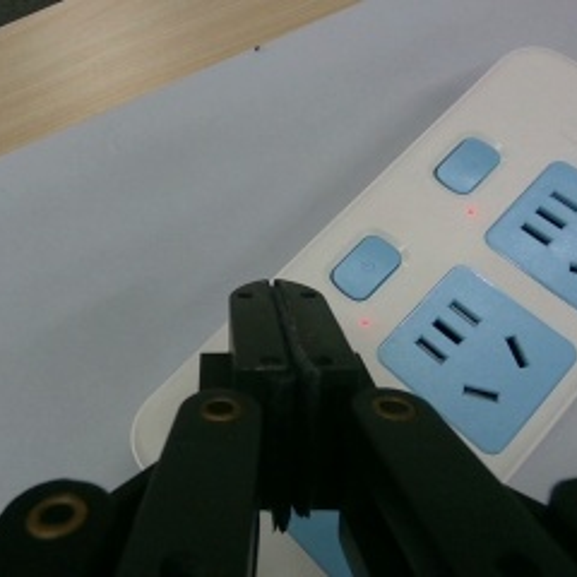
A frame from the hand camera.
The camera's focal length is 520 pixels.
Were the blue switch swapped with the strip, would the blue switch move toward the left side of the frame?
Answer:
no
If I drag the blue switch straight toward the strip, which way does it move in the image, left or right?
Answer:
right
